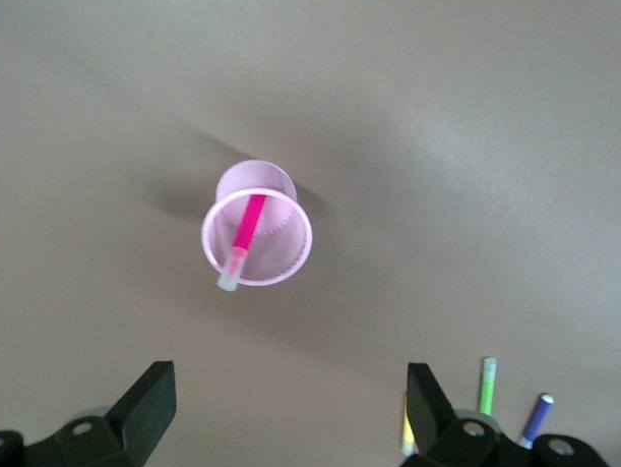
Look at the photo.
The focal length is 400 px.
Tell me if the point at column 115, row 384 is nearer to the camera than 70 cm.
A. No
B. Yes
B
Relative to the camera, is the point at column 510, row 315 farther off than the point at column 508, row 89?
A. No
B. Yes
B
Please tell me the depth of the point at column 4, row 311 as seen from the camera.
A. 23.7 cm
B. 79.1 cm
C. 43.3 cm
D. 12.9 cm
C
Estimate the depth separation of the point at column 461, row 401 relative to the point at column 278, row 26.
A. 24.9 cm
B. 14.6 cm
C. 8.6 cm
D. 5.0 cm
A
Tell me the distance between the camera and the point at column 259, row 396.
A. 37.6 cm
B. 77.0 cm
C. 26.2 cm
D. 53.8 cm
D
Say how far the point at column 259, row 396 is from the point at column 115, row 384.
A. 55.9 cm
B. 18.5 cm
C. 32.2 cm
B
